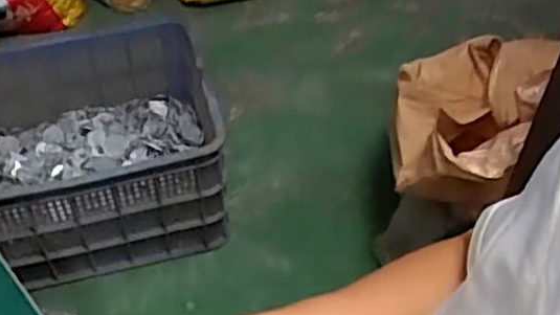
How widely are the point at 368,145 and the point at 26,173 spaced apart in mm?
692

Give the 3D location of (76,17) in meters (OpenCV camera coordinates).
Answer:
(-0.514, -0.355, 1.859)

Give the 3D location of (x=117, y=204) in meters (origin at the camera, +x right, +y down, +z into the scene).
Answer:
(-0.270, 0.078, 1.228)

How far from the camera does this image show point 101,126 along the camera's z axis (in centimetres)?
140.3

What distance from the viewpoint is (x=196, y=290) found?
137.5 cm

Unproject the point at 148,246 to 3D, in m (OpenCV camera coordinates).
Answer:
(-0.239, 0.161, 1.336)

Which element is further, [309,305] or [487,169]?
[487,169]

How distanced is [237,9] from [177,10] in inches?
5.73

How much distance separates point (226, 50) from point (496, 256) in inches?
53.34

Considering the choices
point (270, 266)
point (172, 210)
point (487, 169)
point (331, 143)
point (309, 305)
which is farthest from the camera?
point (331, 143)

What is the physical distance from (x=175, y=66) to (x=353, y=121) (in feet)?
1.318

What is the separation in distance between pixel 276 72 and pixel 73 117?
0.457m

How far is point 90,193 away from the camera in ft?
3.911

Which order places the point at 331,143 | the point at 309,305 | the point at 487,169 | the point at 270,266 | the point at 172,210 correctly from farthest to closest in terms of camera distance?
the point at 331,143 > the point at 270,266 > the point at 172,210 > the point at 487,169 > the point at 309,305

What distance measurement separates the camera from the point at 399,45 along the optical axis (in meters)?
1.768

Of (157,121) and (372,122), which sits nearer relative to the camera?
(157,121)

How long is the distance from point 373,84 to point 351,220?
0.348 m

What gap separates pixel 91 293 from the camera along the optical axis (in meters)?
1.334

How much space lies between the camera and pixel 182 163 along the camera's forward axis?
3.895ft

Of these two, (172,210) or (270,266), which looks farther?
(270,266)

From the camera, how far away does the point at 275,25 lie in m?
1.755

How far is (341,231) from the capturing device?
4.802 ft

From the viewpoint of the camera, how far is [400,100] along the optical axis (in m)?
1.133
